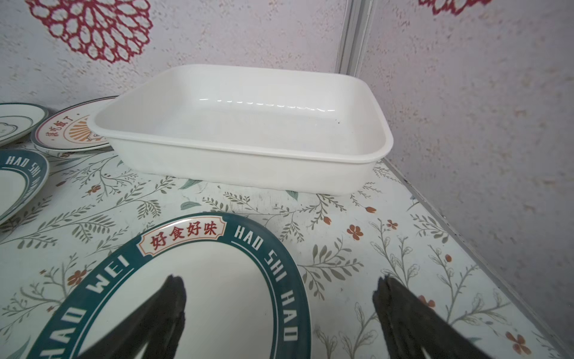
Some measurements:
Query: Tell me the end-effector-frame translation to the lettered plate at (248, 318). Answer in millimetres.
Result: 28mm to the left, 80mm down, 33mm forward.
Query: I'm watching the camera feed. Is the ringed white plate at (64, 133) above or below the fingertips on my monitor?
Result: Above.
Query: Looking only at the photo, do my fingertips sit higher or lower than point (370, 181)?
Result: Lower.
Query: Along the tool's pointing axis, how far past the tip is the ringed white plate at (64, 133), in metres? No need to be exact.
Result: Roughly 0.26m.
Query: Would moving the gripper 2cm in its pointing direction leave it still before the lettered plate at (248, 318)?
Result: Yes.
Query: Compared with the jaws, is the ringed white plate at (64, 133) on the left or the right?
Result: Left.
